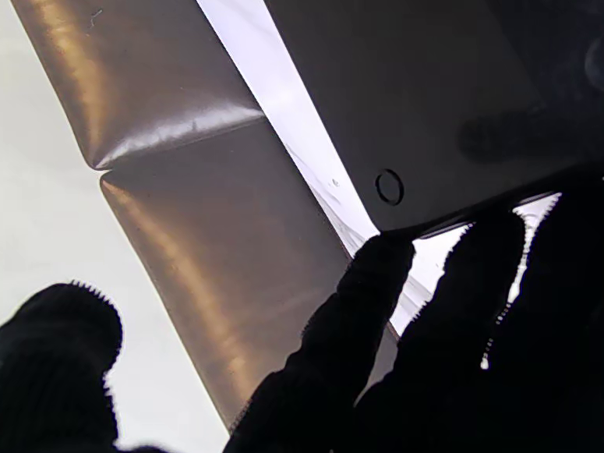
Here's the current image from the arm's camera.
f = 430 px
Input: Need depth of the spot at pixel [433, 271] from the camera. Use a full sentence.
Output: Relative to the camera, the spot at pixel [433, 271] sits at a depth of 30.2 cm.
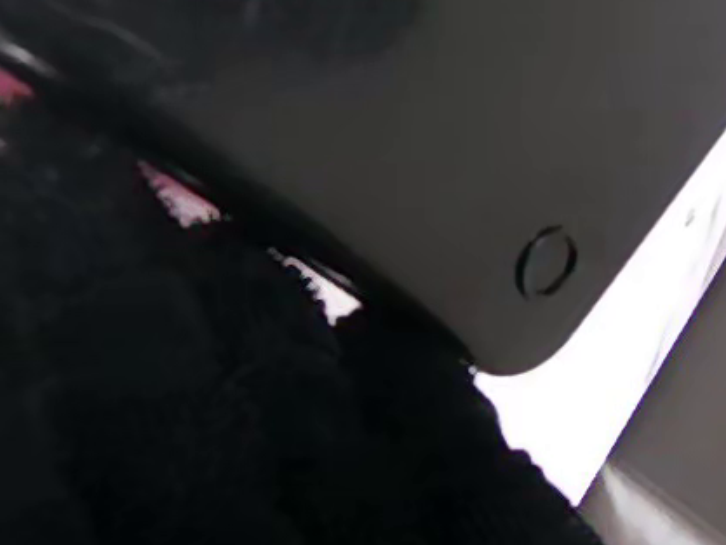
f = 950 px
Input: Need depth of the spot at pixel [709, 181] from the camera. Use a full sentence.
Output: Relative to the camera, the spot at pixel [709, 181] sits at a depth of 41.2 cm.
